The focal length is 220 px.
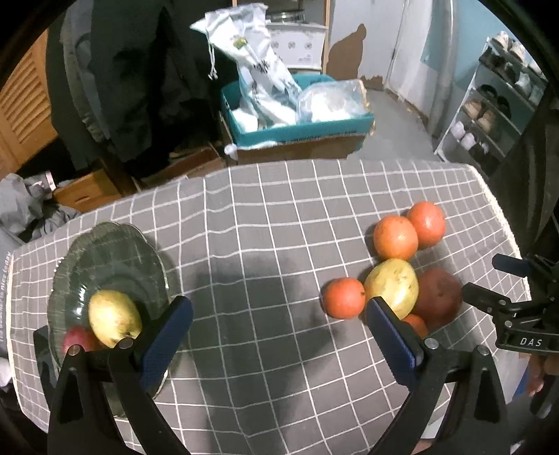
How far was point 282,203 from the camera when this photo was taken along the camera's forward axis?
28.0 centimetres

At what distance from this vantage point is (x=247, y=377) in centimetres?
16.9

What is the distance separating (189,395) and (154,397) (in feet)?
0.161

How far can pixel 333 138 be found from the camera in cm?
46.5

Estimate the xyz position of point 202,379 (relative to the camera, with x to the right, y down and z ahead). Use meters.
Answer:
(-0.077, 0.146, 0.173)

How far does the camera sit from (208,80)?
0.390m

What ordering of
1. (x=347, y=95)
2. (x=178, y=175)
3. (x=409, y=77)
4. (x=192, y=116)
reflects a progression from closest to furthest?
1. (x=347, y=95)
2. (x=192, y=116)
3. (x=178, y=175)
4. (x=409, y=77)

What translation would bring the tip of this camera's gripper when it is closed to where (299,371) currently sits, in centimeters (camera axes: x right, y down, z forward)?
(2.1, 10.0, 5.2)

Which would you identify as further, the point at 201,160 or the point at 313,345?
the point at 201,160

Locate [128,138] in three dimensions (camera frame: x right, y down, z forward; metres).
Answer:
(-0.340, -0.221, 0.363)

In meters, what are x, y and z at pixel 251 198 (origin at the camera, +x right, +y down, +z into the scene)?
(-0.035, -0.048, 0.273)

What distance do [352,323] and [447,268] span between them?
19.0 centimetres

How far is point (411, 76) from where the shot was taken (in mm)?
1069

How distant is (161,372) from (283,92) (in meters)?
0.519

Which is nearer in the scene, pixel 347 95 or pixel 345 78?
pixel 347 95

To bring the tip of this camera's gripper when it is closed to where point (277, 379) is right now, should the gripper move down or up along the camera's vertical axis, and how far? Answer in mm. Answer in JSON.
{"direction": "down", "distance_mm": 103}

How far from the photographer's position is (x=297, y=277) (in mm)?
237

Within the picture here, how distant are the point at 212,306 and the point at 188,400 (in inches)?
4.54

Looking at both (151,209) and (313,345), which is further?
(151,209)

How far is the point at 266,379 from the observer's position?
172mm

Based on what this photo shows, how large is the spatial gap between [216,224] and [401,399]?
0.308 metres

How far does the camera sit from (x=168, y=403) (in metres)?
0.162

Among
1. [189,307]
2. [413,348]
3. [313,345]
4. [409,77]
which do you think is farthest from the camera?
[409,77]

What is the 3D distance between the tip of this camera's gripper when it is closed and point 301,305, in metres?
0.102

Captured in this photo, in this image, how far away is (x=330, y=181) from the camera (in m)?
0.300

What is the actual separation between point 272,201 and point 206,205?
8.7 cm

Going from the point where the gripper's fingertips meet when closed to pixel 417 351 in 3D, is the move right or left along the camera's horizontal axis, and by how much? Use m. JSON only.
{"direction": "right", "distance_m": 0.052}
